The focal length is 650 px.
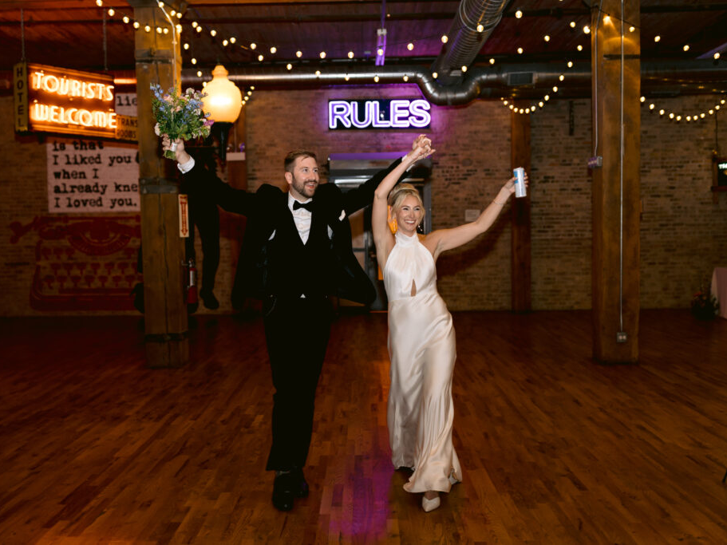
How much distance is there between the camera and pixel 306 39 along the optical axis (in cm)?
914

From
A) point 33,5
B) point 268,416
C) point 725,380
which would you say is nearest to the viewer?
point 268,416

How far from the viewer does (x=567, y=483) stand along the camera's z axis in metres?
3.39

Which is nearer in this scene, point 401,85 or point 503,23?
point 503,23

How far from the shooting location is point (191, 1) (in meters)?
7.04

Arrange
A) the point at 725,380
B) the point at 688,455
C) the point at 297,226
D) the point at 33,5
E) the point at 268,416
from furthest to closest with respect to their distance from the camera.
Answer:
the point at 33,5 > the point at 725,380 > the point at 268,416 > the point at 688,455 > the point at 297,226

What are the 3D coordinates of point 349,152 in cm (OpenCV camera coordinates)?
(-24, -199, 1074)

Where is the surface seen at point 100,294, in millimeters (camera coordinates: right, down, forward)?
(-4465, 379, 10935)

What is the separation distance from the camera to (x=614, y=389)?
5.43m

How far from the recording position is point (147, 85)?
636 cm

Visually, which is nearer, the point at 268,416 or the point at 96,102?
the point at 268,416

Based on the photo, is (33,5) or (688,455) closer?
(688,455)

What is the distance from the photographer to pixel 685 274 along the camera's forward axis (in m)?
10.8

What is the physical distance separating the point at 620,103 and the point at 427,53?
4.39 meters

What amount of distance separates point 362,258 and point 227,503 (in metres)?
7.88

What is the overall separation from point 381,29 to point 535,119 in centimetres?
401

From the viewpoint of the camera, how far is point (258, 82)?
31.0 ft

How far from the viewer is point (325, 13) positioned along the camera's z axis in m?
8.05

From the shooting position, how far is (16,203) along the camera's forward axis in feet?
35.9

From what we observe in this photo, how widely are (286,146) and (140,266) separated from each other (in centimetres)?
336

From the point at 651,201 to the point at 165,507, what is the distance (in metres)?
9.83

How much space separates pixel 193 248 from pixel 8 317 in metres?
4.09

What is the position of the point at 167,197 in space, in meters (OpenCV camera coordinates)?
(-1.93, -0.74, 6.38)
